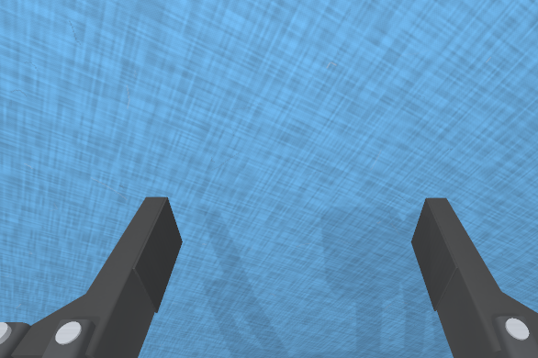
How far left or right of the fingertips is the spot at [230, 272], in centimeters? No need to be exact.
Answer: Estimate: 4 cm to the left.
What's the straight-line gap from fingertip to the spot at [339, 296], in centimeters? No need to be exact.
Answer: It measures 11 cm.
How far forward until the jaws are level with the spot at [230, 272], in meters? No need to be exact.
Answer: 0.03 m ahead.
